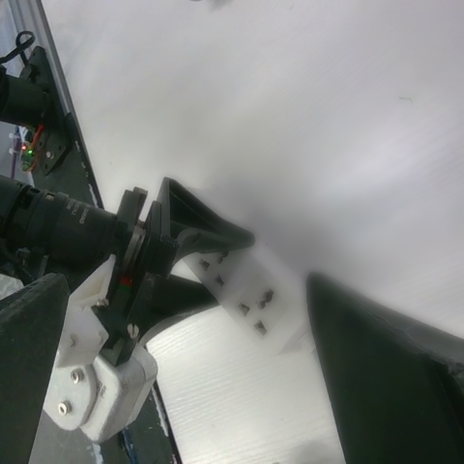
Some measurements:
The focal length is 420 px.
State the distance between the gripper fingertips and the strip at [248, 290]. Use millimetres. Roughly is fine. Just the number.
160
